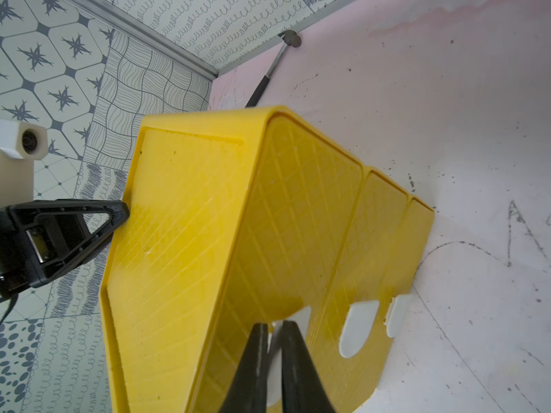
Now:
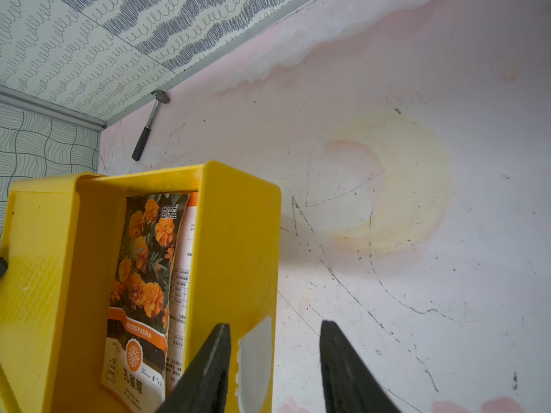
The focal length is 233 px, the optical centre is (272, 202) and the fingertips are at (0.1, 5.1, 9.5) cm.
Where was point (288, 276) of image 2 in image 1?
[473, 321]
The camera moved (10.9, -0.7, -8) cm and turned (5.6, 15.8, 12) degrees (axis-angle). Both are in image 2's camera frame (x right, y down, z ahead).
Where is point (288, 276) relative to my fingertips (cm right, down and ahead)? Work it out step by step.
In image 1: (473, 321)
Lens distortion: small
Without the rotation = (473, 321) rotated by (-5.6, -15.8, -12) degrees = (405, 293)
Parallax in x = 405 - 288 = 117 px
Pixels from centre = 405 - 272 = 133 px
Depth = (focal length * move right - pixels from centre * move ahead) / parallax = (233 * 10.9 - 133 * (-8)) / 117 = (2539.7 - (-1064)) / 117 = 3603.7 / 117 = 30.8 cm
Right of the camera ≈ 2.1 cm
Down from the camera ≈ 9.1 cm
From the fingertips = (right, down, depth) - fingertips = (2.1, 9.1, 30.8) - (0.1, 5.1, 9.5) = (2.0, 4.0, 21.3) cm
Would the fingertips close on that exact spot? no
